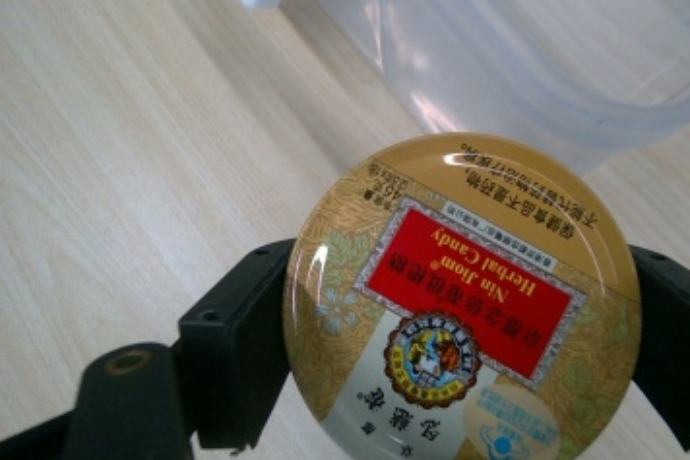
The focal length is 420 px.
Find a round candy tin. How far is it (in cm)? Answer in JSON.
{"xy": [464, 315], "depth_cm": 7.7}
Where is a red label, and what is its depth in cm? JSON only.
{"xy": [437, 272], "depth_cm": 7.8}
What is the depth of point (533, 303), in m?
0.08
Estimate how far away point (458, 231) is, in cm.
7.9
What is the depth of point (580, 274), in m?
0.08
